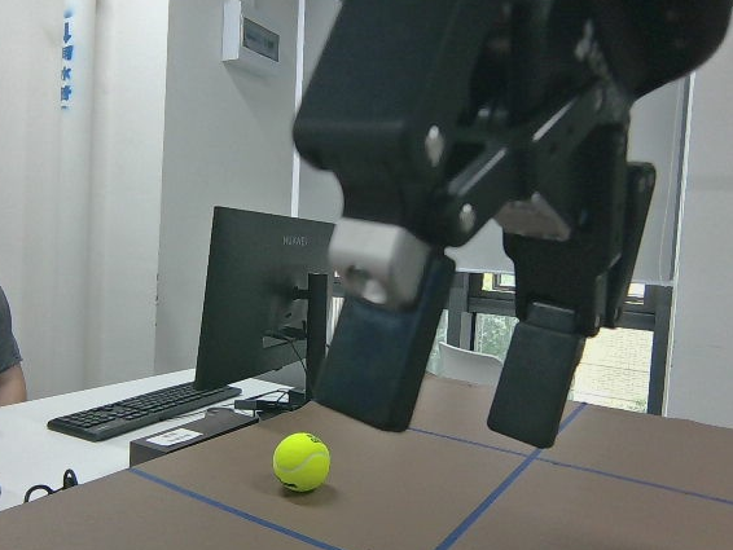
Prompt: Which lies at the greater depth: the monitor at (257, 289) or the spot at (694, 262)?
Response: The spot at (694, 262) is the farther one.

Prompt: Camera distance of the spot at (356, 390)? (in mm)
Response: Roughly 154 millimetres.

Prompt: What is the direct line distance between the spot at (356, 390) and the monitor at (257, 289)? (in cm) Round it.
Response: approx 100 centimetres

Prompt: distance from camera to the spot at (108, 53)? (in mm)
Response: Estimated at 2447 millimetres.

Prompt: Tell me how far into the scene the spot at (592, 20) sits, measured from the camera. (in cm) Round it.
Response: Roughly 16 centimetres.

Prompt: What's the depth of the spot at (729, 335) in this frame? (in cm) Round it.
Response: The depth is 211 centimetres.

